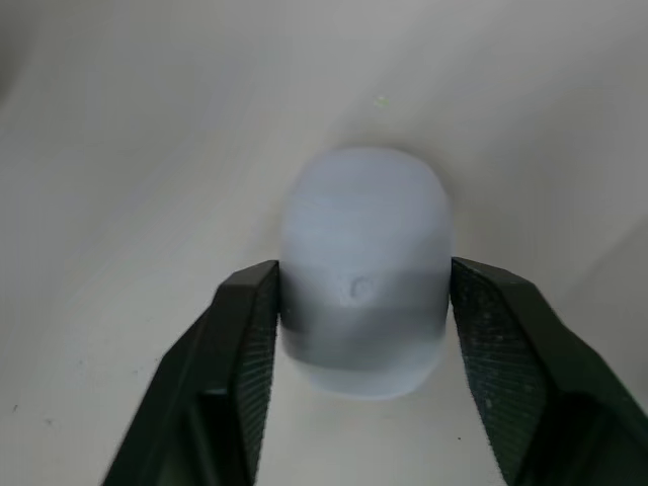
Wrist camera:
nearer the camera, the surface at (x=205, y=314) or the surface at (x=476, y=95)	the surface at (x=205, y=314)
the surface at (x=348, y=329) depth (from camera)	8 cm
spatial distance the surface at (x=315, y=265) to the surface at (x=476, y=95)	6 cm
